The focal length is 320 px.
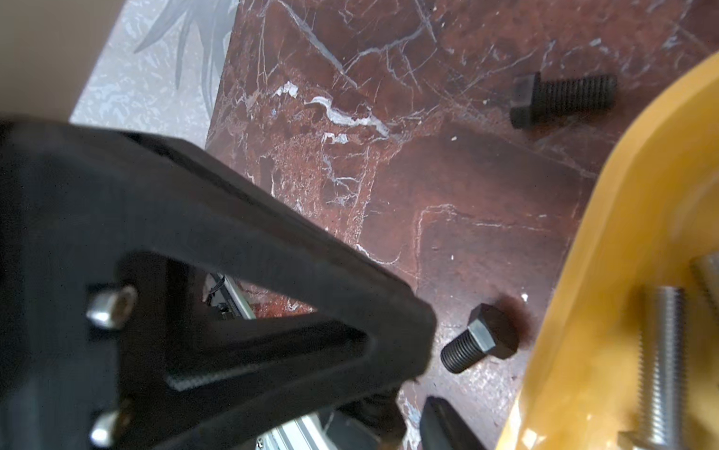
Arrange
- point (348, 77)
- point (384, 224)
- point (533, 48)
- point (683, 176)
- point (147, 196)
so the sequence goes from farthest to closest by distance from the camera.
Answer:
1. point (348, 77)
2. point (384, 224)
3. point (533, 48)
4. point (683, 176)
5. point (147, 196)

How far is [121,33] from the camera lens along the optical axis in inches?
17.91

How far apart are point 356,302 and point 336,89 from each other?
0.874 feet

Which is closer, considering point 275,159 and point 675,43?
point 675,43

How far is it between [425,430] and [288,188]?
27.8 centimetres

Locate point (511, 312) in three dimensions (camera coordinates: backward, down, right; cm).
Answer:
(-17.9, 4.4, 8.1)

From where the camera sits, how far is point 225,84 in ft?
1.589

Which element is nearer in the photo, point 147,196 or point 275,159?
point 147,196

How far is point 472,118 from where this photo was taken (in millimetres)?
204

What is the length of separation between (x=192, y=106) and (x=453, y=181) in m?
0.526

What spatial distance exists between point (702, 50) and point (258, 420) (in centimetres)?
20.4

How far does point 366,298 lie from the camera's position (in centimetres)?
6.7

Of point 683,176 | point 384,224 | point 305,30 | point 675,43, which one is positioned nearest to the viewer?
point 683,176

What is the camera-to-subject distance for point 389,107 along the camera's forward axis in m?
0.251

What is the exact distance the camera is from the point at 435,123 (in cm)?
22.1

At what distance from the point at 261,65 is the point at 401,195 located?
0.289m

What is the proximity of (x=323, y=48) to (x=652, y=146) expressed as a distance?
0.286 meters

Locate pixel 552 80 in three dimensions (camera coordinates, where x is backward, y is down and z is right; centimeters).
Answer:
(-17.6, -7.0, 10.0)

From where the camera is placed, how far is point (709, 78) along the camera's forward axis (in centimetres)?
8.9

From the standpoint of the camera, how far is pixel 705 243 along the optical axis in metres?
0.130

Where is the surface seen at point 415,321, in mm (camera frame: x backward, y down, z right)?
(-74, 20, 12)

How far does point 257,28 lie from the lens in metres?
0.424

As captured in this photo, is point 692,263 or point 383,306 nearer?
point 383,306
